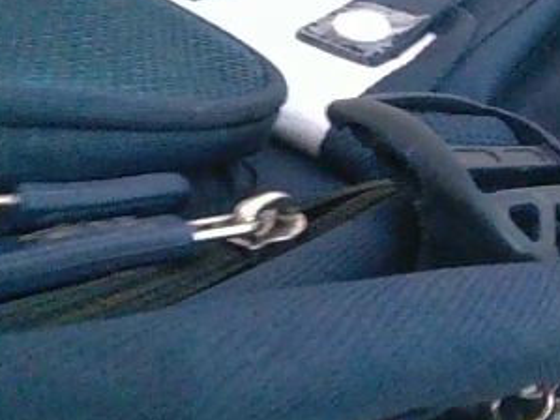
**Question:** i need the depth for the surface at 377,396
Round it. Reply in plain English.
**Answer:** About 8 centimetres.

**Question:** Taking 6.9 centimetres as the threshold, is the surface at 244,134 beyond it from the camera?
**Answer:** yes

**Question:** farther from camera: the surface at 223,404 or the surface at 293,225? Reply in plain English.
**Answer:** The farther one is the surface at 293,225.

**Question:** Please report the distance between the lens and the surface at 401,308. Round it. Reply in plain English.
**Answer:** It's 8 centimetres away.

**Question:** The surface at 403,199 vs the surface at 353,377, which is nearer the lens? Reply in plain English.
**Answer:** The surface at 353,377 is nearer the lens.

